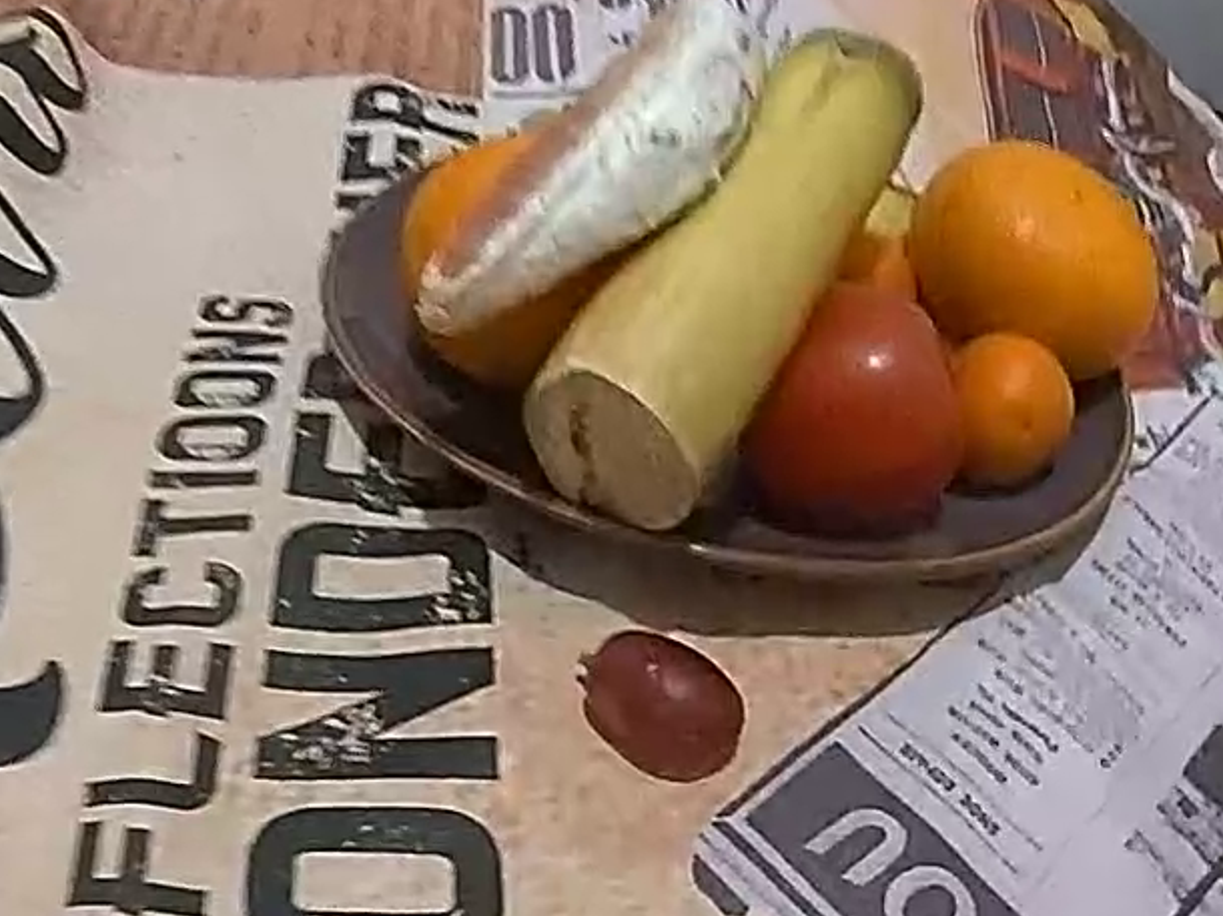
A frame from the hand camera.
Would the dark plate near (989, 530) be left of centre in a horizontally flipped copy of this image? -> yes
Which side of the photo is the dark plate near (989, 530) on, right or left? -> right
